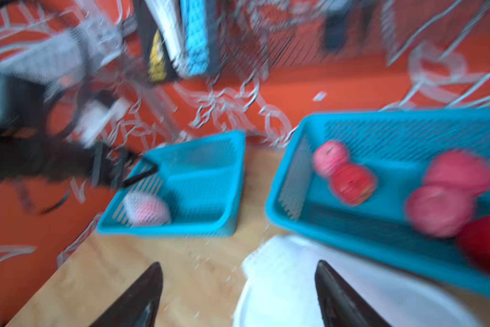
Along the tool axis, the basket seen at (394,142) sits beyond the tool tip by 11.2 inches.
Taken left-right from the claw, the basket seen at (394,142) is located 11.7 inches to the right.
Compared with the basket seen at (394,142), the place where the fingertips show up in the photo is lower.
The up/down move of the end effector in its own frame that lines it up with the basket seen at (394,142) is 1.6 inches down.
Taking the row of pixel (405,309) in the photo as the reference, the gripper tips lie above it.
